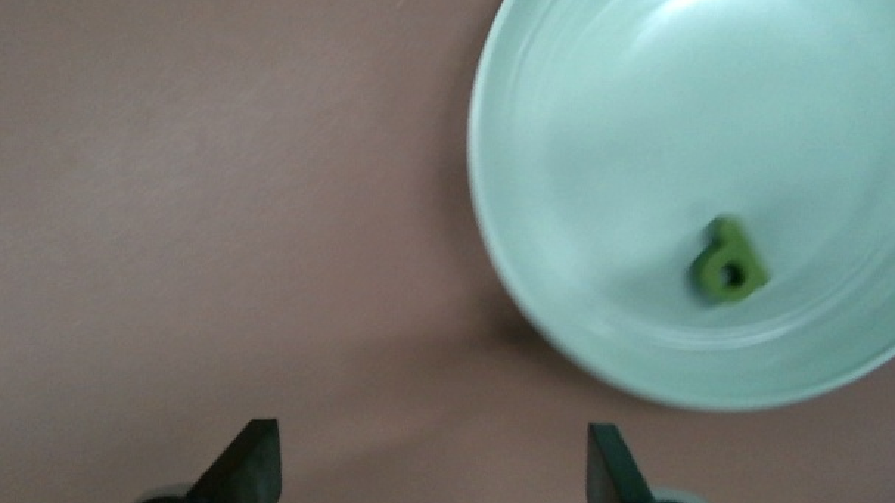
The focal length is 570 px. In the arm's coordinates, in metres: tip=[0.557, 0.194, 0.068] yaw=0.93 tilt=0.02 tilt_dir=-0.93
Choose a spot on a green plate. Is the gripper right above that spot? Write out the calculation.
Green plate: at (715, 46)
Where the gripper would land: (448, 353)
Gap right in the picture ~ 0.103 m
Gap up in the picture ~ 0.121 m
Picture right, in the arm's axes = (cos(yaw), sin(yaw)) = (cos(0.93), sin(0.93)) = (0.598, 0.802)
Picture up, in the arm's axes = (-sin(yaw), cos(yaw)) = (-0.802, 0.598)
Move = gap right * picture right + gap up * picture up = 0.103 * (0.598, 0.802) + 0.121 * (-0.802, 0.598) = (-0.035, 0.155) m
Target = tip + move = (0.557, 0.194) + (-0.035, 0.155) = (0.522, 0.349) m
Distance to move = sqrt((-0.035)**2 + 0.155**2) = 0.159 m
Lined up (within 0.02 m)? 0.159 >= 0.02, so no
